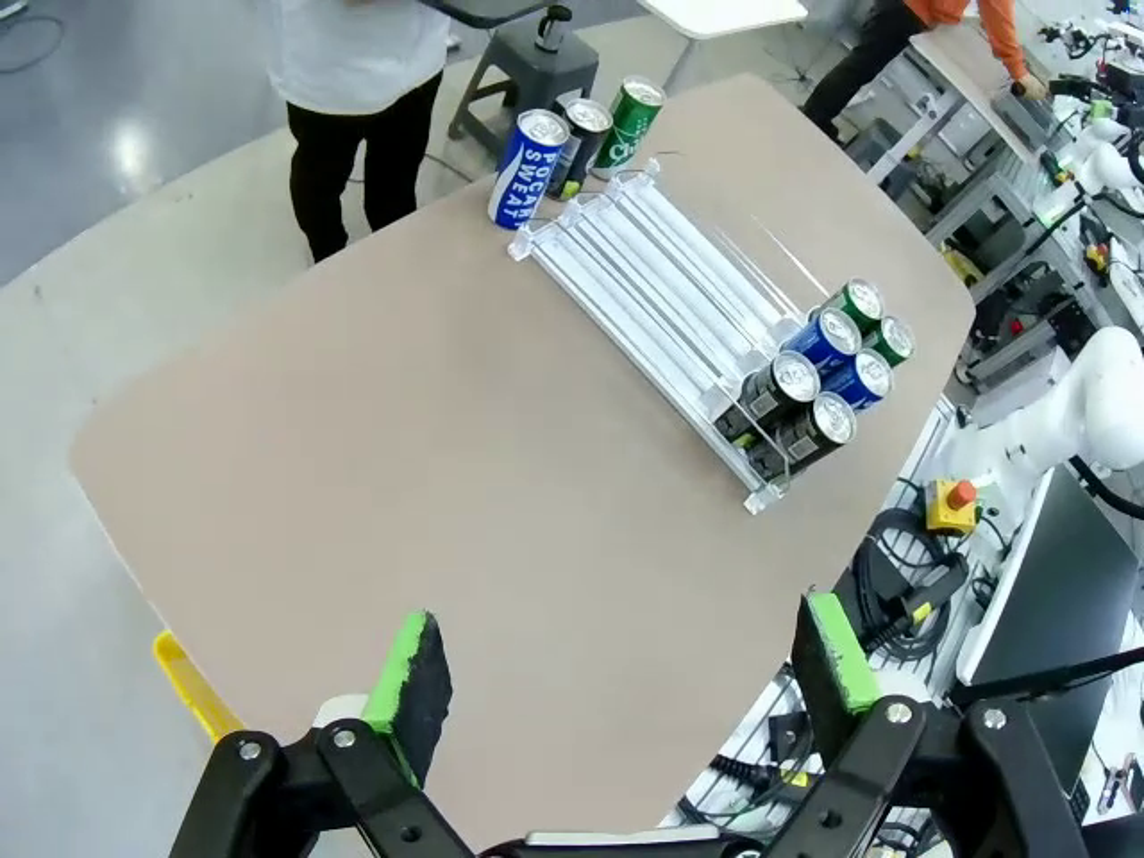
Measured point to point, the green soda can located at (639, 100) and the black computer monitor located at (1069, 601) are one hundred ten centimetres apart.
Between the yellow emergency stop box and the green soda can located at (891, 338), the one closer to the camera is the green soda can.
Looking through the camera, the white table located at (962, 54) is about one hundred seventy-four centimetres away.
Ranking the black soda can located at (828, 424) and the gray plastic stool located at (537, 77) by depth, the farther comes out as the gray plastic stool.
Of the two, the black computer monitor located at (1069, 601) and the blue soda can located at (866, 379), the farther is the black computer monitor.
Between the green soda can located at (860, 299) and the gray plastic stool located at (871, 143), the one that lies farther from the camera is the gray plastic stool.
